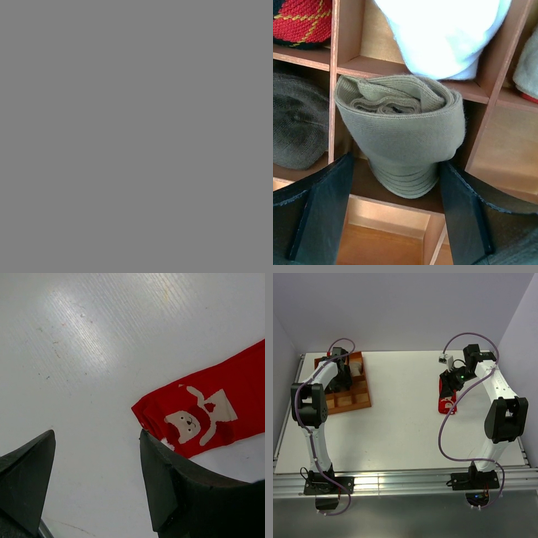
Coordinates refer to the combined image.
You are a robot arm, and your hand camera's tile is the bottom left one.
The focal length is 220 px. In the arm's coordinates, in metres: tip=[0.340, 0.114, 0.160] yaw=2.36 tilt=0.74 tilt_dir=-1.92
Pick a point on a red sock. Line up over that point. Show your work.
Red sock: at (224, 403)
Going straight down, the gripper lands at: (142, 400)
Offset right in the picture ≈ 0.091 m
Offset up in the picture ≈ 0.002 m
Picture right, in the arm's axes = (cos(yaw), sin(yaw)) = (cos(2.36), sin(2.36)) = (-0.710, 0.704)
Picture up, in the arm's axes = (-sin(yaw), cos(yaw)) = (-0.704, -0.710)
Move = offset right × picture right + offset up × picture up = 0.091 × (-0.710, 0.704) + 0.002 × (-0.704, -0.710) = (-0.066, 0.063) m
Goal = tip + move = (0.340, 0.114) + (-0.066, 0.063) = (0.274, 0.177) m
Distance to move = √((-0.066)² + 0.063²) = 0.091 m
Lined up to begin with (within 0.02 m)? 0.091 ≥ 0.02, so no
